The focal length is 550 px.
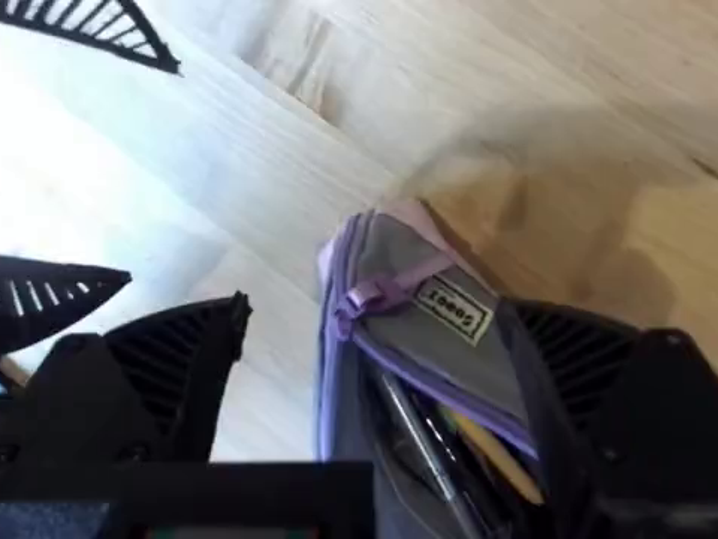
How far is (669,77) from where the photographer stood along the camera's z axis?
265 mm

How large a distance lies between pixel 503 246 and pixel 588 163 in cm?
6.1

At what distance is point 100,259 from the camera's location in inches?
14.65

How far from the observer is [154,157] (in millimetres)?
348

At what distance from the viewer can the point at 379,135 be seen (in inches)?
12.11

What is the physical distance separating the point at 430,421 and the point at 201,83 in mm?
237

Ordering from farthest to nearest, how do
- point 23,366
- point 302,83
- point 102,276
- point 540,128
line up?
point 23,366 → point 302,83 → point 540,128 → point 102,276

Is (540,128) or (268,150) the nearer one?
(540,128)

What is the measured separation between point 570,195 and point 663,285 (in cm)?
6.6

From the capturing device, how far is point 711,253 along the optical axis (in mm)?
273

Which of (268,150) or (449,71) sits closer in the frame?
(449,71)

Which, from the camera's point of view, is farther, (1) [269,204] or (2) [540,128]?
(1) [269,204]

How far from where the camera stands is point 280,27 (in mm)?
312

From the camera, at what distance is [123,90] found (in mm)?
346

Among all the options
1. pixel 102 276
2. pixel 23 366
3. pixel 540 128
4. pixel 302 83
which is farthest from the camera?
pixel 23 366

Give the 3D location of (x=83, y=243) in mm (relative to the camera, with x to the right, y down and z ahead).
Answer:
(-187, -18, 373)

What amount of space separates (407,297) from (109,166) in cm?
22.7

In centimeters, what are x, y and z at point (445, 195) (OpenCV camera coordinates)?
(4.8, -4.1, 30.4)

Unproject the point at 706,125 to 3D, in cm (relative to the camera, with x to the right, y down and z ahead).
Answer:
(17.0, -7.1, 26.4)

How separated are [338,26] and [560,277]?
0.185 meters

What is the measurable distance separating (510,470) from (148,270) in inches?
10.00

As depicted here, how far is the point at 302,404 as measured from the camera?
1.153 feet

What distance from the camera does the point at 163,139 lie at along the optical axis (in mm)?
344
